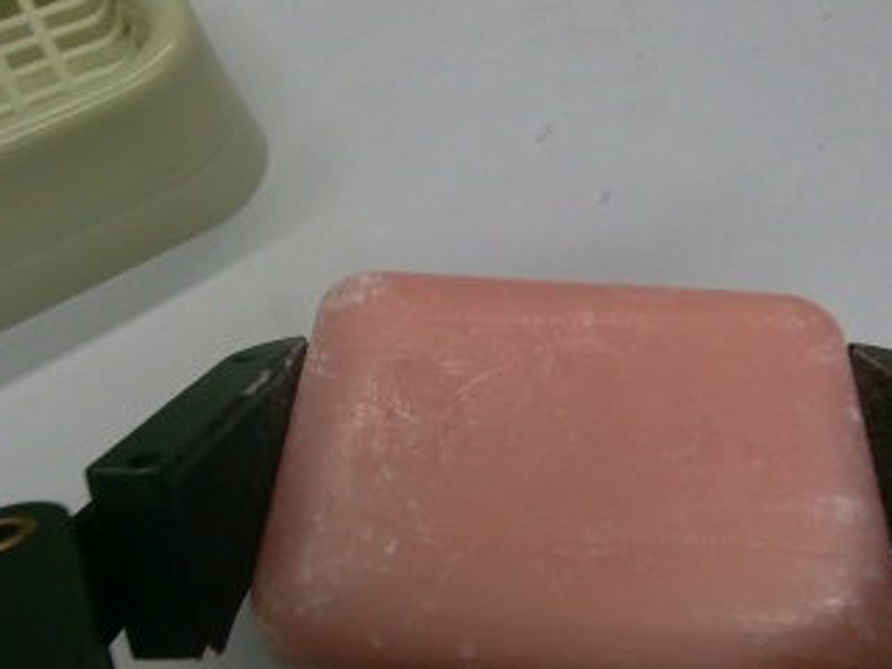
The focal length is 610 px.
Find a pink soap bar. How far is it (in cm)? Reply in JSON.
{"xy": [575, 494], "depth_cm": 6.6}
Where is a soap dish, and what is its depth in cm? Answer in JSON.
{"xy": [96, 146], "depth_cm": 10.0}
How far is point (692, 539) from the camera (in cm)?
6.4
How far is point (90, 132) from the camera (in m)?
0.098
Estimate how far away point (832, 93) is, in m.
0.145
